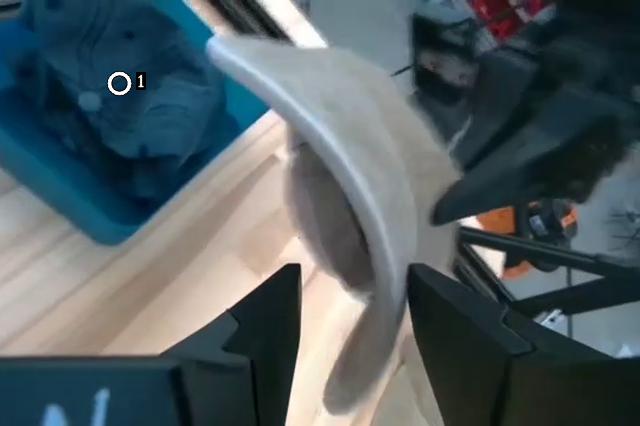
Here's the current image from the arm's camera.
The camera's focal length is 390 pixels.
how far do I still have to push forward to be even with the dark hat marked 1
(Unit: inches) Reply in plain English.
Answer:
10.1 inches forward.
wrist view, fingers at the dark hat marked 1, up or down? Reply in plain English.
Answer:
In the picture, up.
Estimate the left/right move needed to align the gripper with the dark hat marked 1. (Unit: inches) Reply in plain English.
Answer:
Estimate: 7.4 inches left.
